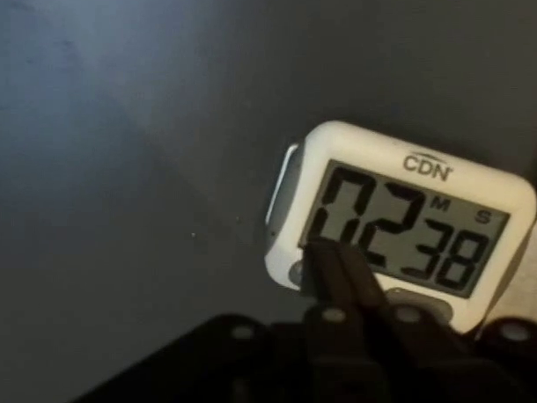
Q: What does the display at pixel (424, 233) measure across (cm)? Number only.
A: 3.3
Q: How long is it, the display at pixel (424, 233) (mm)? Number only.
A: 62
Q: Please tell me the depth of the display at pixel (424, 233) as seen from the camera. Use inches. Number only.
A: 8.6
